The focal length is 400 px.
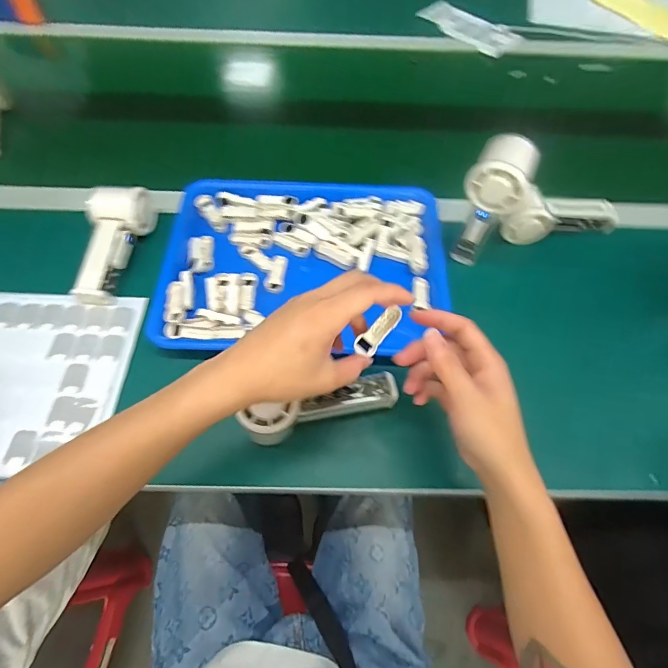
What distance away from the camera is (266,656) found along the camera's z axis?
17.54 inches

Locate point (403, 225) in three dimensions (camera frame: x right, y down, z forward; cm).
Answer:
(8.9, -13.9, 50.9)

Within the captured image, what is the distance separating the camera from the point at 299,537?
84.7 cm

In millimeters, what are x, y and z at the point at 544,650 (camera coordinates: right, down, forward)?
(154, 231, 289)

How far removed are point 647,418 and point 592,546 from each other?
0.629 feet

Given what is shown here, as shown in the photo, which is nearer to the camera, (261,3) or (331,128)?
(331,128)

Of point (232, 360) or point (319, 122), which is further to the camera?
point (319, 122)

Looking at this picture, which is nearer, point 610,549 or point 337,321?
point 337,321

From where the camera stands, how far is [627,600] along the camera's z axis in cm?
49.8

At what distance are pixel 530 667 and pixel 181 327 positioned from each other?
0.432m

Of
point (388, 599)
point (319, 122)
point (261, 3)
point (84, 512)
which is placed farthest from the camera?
point (261, 3)

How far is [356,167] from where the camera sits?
789mm

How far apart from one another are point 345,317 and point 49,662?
3.348ft

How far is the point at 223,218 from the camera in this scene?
1.704 ft

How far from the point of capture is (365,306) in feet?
0.918

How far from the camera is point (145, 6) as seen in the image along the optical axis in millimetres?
877

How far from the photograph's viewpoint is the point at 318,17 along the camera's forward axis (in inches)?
39.26

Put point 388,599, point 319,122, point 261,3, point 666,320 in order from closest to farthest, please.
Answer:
point 388,599, point 666,320, point 319,122, point 261,3

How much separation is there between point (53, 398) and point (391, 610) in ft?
1.452

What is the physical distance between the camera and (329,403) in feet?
1.272

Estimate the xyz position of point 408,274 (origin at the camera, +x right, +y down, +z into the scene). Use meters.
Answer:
(0.093, -0.074, 0.494)

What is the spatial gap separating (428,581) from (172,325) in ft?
3.128

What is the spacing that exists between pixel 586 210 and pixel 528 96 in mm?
321
